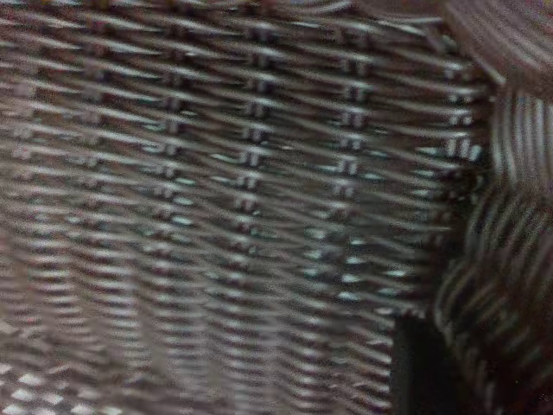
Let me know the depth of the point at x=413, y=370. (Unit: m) About 0.104 m.
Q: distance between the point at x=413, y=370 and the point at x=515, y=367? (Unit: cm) The distance is about 2.1 cm.
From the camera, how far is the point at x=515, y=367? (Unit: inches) It's roughly 4.2 in from the lens.
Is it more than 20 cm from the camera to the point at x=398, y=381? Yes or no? no
